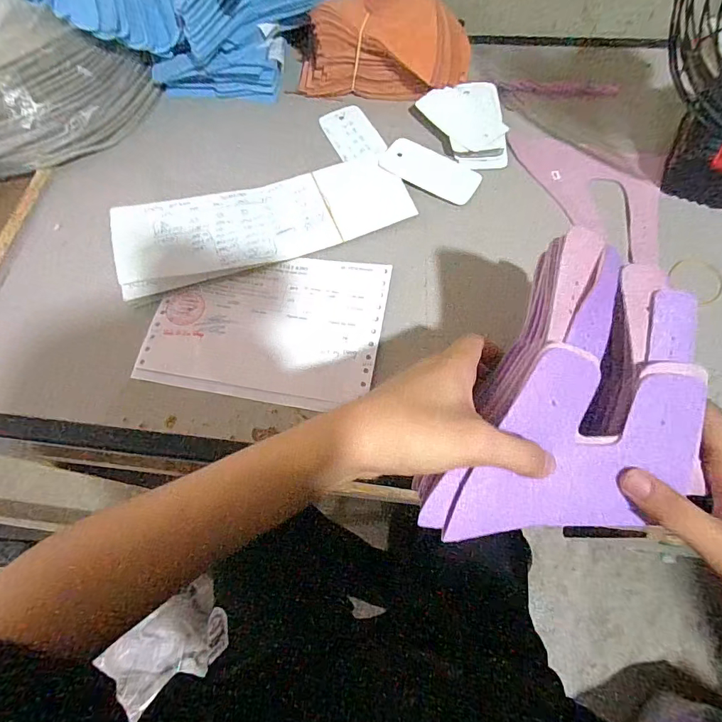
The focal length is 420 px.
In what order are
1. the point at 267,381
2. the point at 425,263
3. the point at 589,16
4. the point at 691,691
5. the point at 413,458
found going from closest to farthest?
the point at 413,458
the point at 267,381
the point at 425,263
the point at 589,16
the point at 691,691

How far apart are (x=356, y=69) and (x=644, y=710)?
1252mm

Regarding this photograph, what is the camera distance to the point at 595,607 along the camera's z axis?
961mm

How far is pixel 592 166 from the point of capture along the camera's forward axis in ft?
1.439

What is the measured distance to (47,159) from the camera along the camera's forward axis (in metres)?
0.468

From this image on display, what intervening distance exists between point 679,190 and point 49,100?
0.644 metres

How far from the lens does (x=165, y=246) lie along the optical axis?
0.407m

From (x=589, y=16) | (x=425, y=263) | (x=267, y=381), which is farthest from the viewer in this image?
(x=589, y=16)

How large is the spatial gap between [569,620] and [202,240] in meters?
1.085

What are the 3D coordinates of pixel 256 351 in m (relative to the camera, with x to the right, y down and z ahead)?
(-0.094, -0.009, 0.379)

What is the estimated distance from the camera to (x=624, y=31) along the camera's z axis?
541 millimetres

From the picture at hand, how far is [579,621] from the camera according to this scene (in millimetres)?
955

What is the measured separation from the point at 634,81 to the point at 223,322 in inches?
21.08

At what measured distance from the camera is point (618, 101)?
1.572 ft

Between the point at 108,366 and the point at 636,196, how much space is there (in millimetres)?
528

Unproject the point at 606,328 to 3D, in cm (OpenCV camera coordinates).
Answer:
(14.7, -1.9, 25.3)

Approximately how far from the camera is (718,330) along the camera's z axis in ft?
1.200

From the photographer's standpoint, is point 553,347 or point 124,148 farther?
point 124,148

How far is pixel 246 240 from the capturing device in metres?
0.420

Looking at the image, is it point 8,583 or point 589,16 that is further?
point 589,16

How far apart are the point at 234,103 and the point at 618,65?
46.3 cm

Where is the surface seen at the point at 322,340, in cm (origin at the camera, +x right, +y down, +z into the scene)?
(-3.4, -1.8, 38.0)

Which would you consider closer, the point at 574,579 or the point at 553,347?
the point at 553,347
